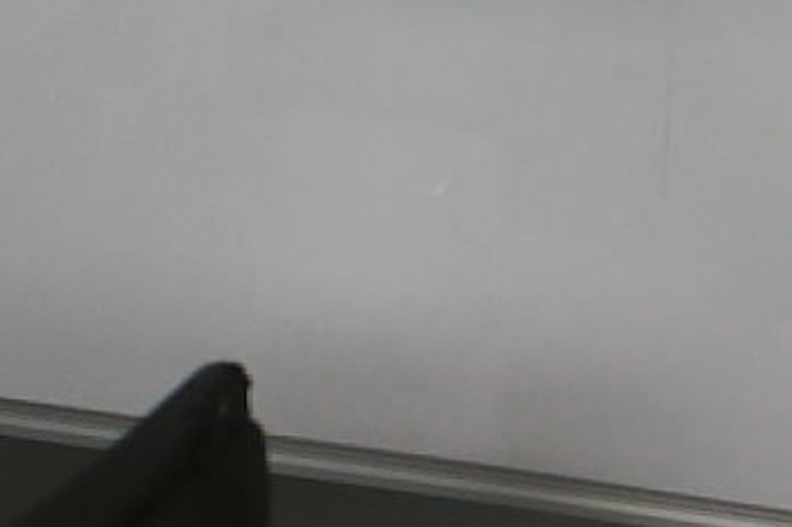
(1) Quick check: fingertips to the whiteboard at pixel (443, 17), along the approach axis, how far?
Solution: I'd say 22.4 cm.
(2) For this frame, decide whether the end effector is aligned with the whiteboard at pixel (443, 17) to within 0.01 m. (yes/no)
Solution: no
